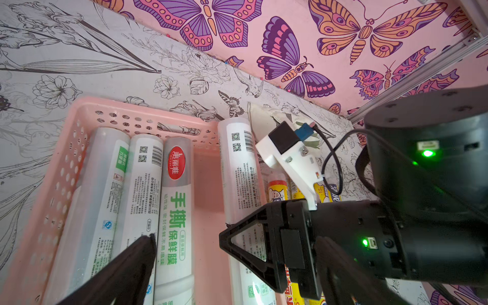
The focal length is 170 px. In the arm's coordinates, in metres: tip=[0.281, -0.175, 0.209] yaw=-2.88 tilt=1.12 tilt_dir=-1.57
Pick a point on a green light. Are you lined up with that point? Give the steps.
Green light: at (427, 154)
Where the gripper would land if it went straight down: (178, 259)
Error right in the image ≈ 0.080 m
Error up in the image ≈ 0.039 m
Image right, in the arm's axes = (cos(yaw), sin(yaw)) = (cos(-2.88), sin(-2.88)) = (-0.966, -0.259)
Image up, in the arm's axes = (-sin(yaw), cos(yaw)) = (0.259, -0.966)
Move = error right × image right + error up × image up = 0.080 × (-0.966, -0.259) + 0.039 × (0.259, -0.966) = (-0.067, -0.058) m
New position = tip + move = (0.281, -0.175) + (-0.067, -0.058) = (0.214, -0.233) m
Distance to move = √((-0.067)² + (-0.058)²) = 0.089 m
Lined up (within 0.02 m)? 0.089 ≥ 0.02, so no
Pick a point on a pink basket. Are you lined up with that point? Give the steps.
Pink basket: at (94, 112)
Where the gripper would land if it went straight down: (178, 259)
Error right in the image ≈ -0.135 m
Error up in the image ≈ 0.147 m
Image right, in the arm's axes = (cos(yaw), sin(yaw)) = (cos(-2.88), sin(-2.88)) = (-0.966, -0.259)
Image up, in the arm's axes = (-sin(yaw), cos(yaw)) = (0.259, -0.966)
Move = error right × image right + error up × image up = -0.135 × (-0.966, -0.259) + 0.147 × (0.259, -0.966) = (0.168, -0.107) m
New position = tip + move = (0.281, -0.175) + (0.168, -0.107) = (0.449, -0.282) m
Distance to move = √(0.168² + (-0.107)²) = 0.199 m
Lined up (within 0.02 m)? 0.199 ≥ 0.02, so no
